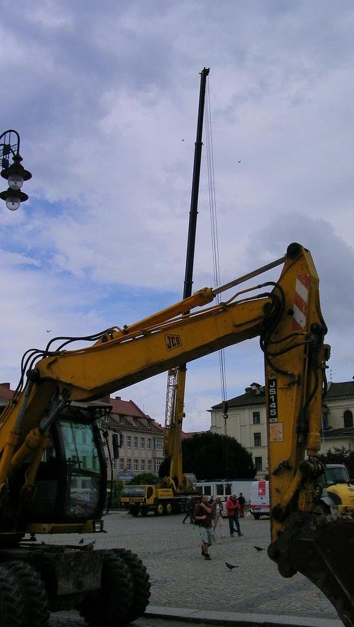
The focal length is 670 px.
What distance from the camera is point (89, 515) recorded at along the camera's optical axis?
9407mm

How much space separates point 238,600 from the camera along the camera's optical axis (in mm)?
10673

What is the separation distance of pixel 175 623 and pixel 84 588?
1791 millimetres

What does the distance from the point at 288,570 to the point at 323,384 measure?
197 centimetres

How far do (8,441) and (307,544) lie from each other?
4.64m

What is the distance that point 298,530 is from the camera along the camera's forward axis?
6334 millimetres

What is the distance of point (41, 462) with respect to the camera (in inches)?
363

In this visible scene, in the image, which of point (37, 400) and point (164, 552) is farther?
point (164, 552)

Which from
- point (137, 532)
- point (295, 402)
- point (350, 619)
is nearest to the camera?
point (350, 619)

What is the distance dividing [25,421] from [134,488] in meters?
39.3

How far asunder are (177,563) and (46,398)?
8.45 meters

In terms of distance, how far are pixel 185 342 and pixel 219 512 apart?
20.9 metres

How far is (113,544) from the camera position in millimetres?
20270

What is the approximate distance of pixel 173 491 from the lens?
39.6 m

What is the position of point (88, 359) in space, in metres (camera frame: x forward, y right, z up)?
(8.89, -1.17, -0.62)

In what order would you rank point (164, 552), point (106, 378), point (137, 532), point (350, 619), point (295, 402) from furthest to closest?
point (137, 532) → point (164, 552) → point (106, 378) → point (295, 402) → point (350, 619)

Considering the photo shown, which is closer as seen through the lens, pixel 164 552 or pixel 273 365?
pixel 273 365

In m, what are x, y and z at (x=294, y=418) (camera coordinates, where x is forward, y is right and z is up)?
(6.94, 1.22, -1.09)

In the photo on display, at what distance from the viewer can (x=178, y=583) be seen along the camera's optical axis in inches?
501

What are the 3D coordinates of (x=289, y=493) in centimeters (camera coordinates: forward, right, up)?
(664, 113, -180)

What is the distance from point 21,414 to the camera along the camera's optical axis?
29.9 ft

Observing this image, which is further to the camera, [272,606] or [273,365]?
[272,606]

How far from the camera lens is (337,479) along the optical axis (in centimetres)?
3348
